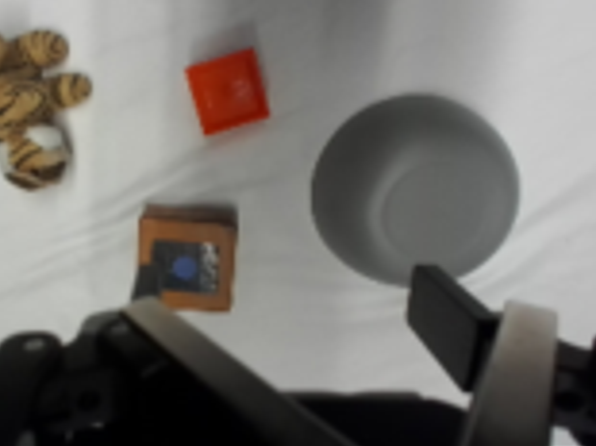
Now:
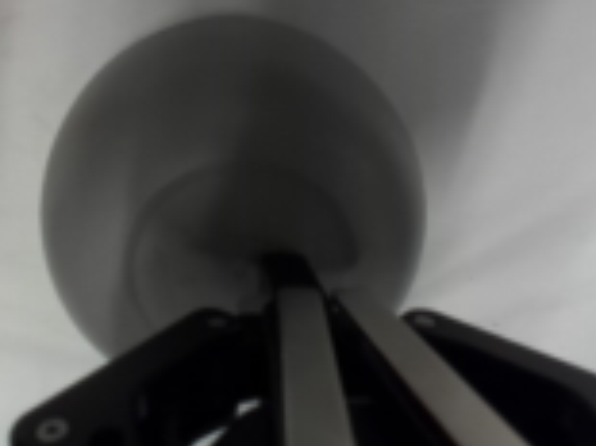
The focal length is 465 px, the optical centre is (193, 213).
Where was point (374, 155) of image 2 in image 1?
[489, 151]
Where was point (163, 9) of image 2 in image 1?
[367, 97]
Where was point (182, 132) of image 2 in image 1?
[405, 152]
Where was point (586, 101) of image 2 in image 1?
[593, 109]
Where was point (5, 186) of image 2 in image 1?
[289, 192]
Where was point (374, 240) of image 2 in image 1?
[495, 187]
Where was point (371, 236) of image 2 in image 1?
[493, 185]
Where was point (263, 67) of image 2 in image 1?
[433, 120]
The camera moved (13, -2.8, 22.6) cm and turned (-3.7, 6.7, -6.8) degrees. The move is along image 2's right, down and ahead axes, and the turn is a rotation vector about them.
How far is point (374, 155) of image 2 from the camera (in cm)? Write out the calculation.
Same point in image 1: (489, 151)
Lens distortion: small
Corrected for the turn = (489, 151) rotated by (3.7, -6.7, 6.8) degrees = (426, 156)
Parallax in x = 426 - 374 = 52 px
Pixels from centre = 426 - 193 = 233 px
Depth = (focal length * move right - pixels from centre * move ahead) / parallax = (465 * 13 - 233 * 22.6) / 52 = (6045 - 5265.8) / 52 = 779.2 / 52 = 15.0 cm
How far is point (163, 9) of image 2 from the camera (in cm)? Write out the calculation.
Same point in image 1: (367, 97)
Lens distortion: small
Corrected for the turn = (367, 97) rotated by (3.7, -6.7, 6.8) degrees = (324, 88)
Parallax in x = 324 - 163 = 161 px
Pixels from centre = 324 - 193 = 131 px
Depth = (focal length * move right - pixels from centre * move ahead) / parallax = (465 * 13 - 131 * 22.6) / 161 = (6045 - 2960.6) / 161 = 3084.4 / 161 = 19.2 cm
